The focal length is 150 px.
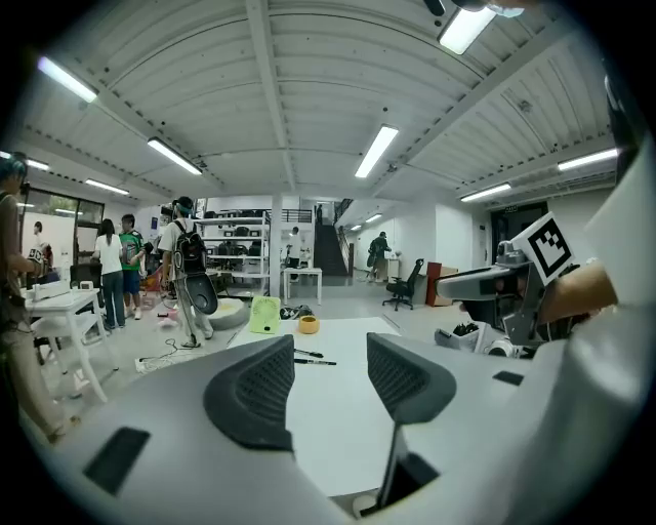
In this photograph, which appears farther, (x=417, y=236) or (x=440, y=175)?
(x=417, y=236)

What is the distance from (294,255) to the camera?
414.0cm

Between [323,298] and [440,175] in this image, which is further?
[323,298]

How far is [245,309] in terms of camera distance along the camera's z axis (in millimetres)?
2334

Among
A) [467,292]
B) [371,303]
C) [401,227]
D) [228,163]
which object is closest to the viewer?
[467,292]

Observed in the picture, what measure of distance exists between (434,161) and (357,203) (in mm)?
2762

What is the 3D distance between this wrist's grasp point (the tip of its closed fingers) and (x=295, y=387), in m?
0.376

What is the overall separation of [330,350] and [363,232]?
6228 mm

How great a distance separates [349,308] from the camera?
3.124m

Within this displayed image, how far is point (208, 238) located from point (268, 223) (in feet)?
4.727

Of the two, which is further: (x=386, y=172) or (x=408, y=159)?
(x=386, y=172)

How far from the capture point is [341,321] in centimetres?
78.1

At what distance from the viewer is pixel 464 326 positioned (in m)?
1.593

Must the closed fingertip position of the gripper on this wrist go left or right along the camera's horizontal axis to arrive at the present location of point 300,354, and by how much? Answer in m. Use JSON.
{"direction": "left", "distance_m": 0.110}

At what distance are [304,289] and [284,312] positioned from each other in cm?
161.8

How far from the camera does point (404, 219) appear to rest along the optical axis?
428.8 centimetres

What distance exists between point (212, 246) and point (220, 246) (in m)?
0.302

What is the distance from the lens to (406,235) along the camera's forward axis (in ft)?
13.839

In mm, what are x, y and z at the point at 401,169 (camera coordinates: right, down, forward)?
(1280, -1667, 2387)

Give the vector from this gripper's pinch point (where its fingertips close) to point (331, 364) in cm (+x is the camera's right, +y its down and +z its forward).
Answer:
(-0.2, 27.4, 33.4)

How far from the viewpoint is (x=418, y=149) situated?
1.815 meters

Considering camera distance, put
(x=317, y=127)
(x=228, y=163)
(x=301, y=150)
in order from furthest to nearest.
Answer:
1. (x=228, y=163)
2. (x=301, y=150)
3. (x=317, y=127)

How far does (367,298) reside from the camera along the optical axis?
377.5cm

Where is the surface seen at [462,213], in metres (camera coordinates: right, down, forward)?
(3.515, -1.294, 3.253)

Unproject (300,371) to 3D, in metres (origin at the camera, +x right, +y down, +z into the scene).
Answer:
(-0.087, 0.328, 0.405)

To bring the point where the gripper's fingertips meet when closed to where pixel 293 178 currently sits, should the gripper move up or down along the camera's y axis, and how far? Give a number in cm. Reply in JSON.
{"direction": "up", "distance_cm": 189.8}

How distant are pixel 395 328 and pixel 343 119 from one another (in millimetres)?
3095
